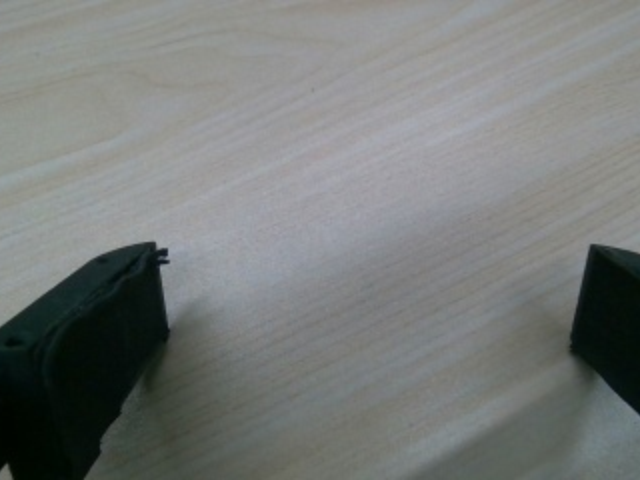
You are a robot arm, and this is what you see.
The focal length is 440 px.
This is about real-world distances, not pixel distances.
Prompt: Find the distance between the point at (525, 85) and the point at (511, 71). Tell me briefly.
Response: About 0.7 cm apart.

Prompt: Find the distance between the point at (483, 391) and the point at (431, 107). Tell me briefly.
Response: About 8.0 cm apart.

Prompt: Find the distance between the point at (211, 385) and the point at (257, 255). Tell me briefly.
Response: About 3.2 cm apart.

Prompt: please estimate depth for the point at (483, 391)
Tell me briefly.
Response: That's 9.2 cm.

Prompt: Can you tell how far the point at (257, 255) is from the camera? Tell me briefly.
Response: Roughly 10.8 cm.

